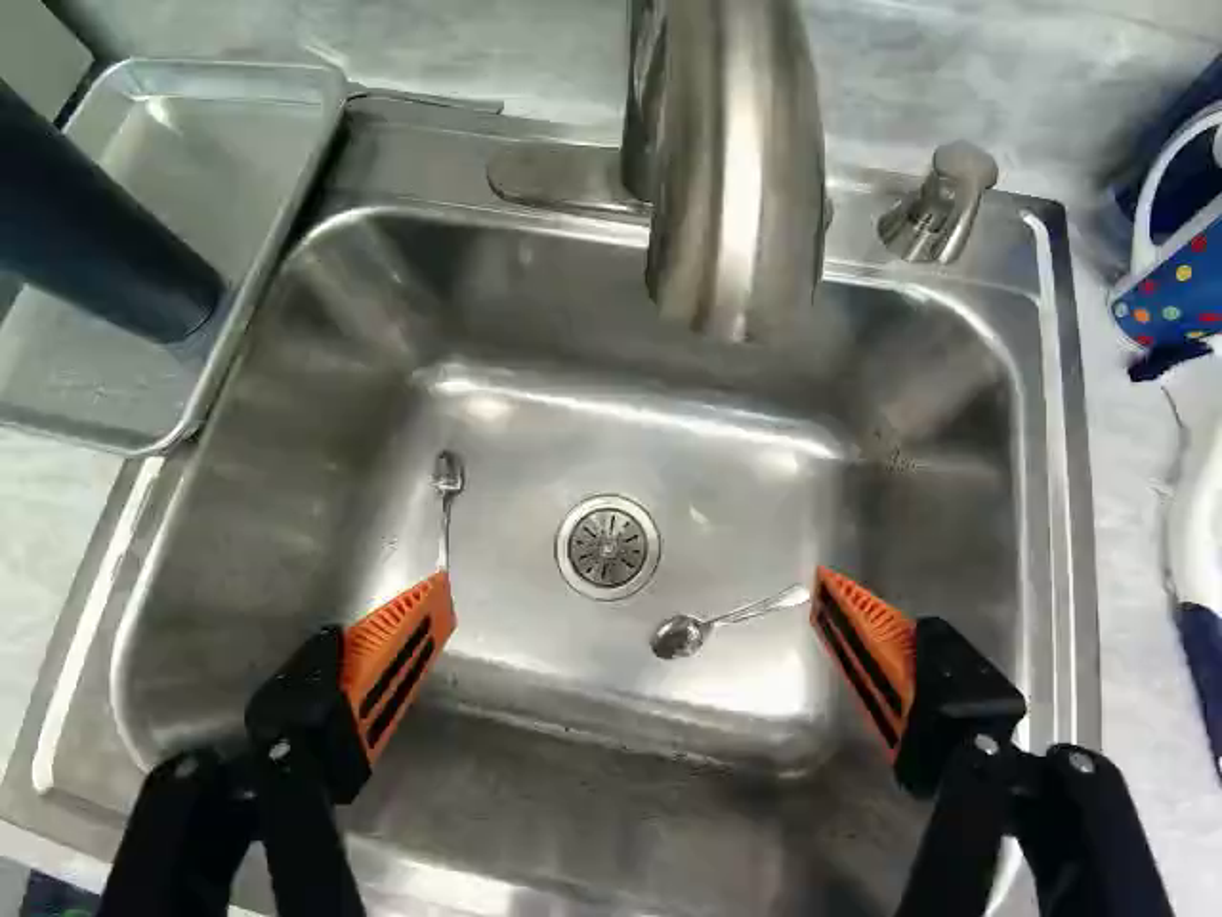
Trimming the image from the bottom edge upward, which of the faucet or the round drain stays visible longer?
The faucet
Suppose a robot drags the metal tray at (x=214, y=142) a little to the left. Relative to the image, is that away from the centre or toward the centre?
Away from the centre
